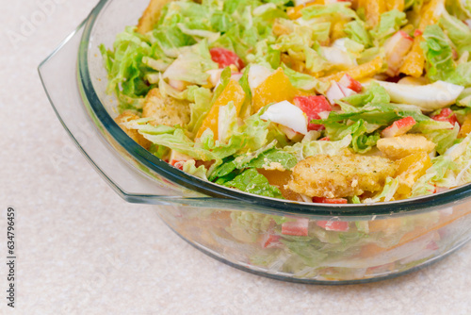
Guess how far the sliced boiled egg at (424, 94) is from the lens. In metres, please.
0.376 metres

Looking at this photo, is the point at (10, 70) or the point at (464, 85) farther from where the picture was taken?
The point at (10, 70)

From the camera, how far is the point at (251, 240)? In metres, please.
0.326 metres

How far do you reckon the point at (251, 240) is from the bowl handle at (94, 140)? In metres, please.
0.074 metres

In this picture, how far from the camera is the bowl handle? In metres, please.
0.341 metres

Could you estimate how far the toasted bread crouton at (340, 175) is from the camera? In metres, please.
0.324 metres

In this photo, does the point at (111, 10) lie less than 0.59 metres from the point the shot was taken from?
Yes

Please determine how far apart the sliced boiled egg at (424, 94) and the toasted bread crouton at (340, 175) are. In metres, please.
0.076 metres

